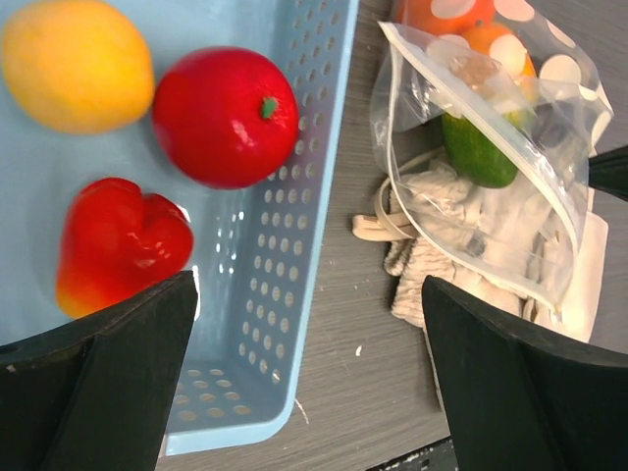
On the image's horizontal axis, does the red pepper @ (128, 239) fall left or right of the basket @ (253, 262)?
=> left
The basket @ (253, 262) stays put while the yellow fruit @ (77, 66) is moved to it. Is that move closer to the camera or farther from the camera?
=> farther
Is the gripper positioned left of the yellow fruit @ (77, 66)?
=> no
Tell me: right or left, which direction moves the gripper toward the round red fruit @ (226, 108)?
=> left
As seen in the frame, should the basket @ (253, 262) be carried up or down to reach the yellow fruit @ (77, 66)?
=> up
